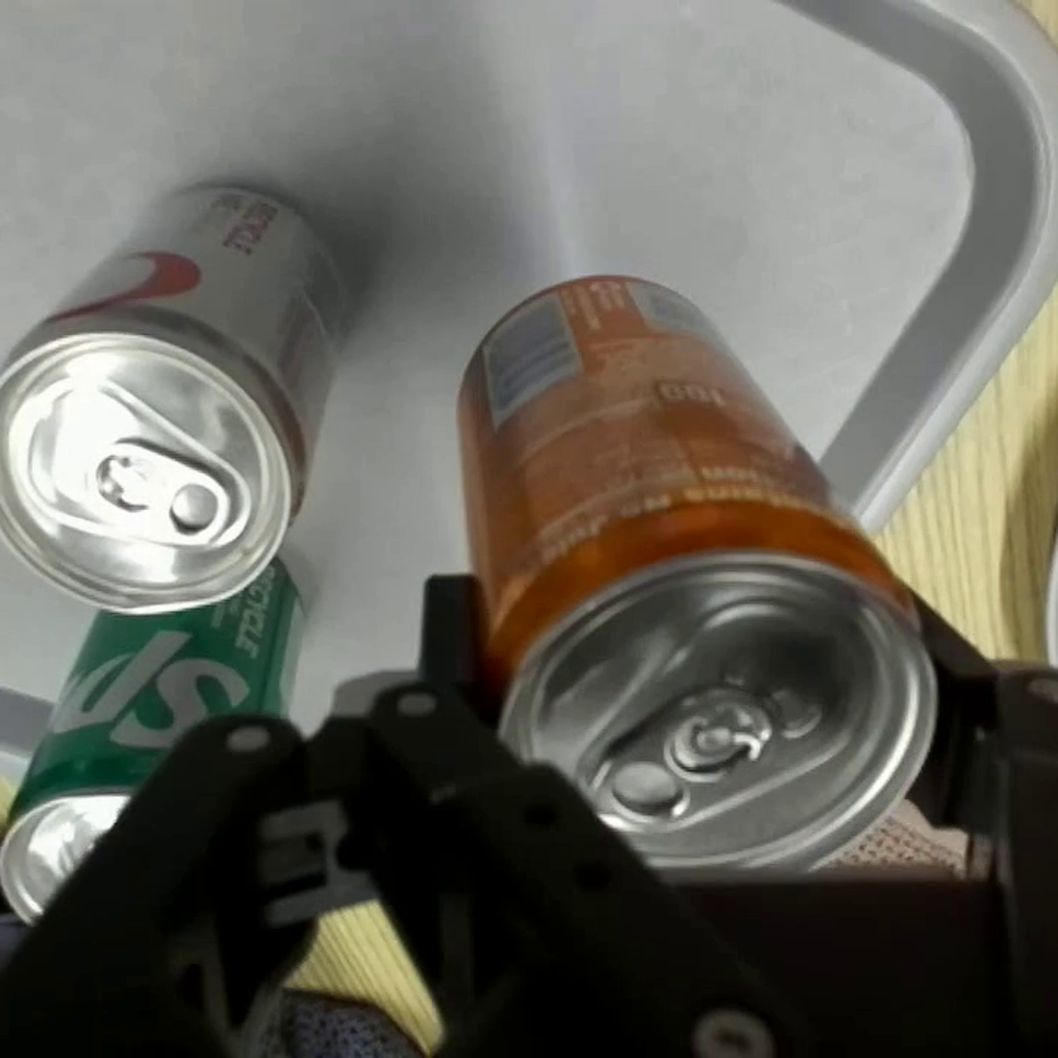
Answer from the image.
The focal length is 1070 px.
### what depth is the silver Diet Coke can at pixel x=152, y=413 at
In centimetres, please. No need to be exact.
The camera is 18 cm from the silver Diet Coke can at pixel x=152, y=413.

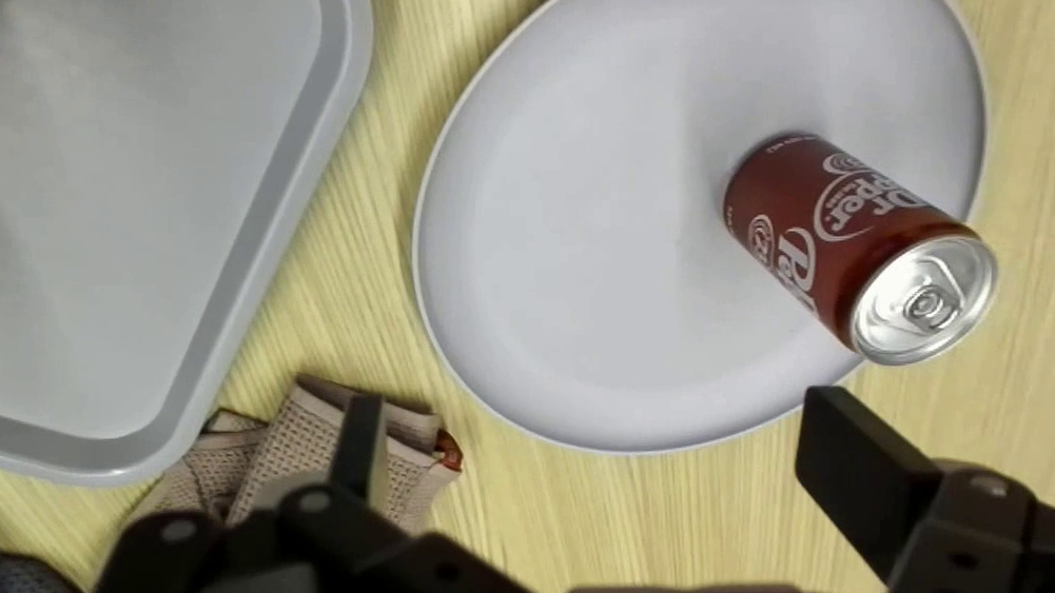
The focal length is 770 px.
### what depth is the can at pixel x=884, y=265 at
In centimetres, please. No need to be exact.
The camera is 26 cm from the can at pixel x=884, y=265.

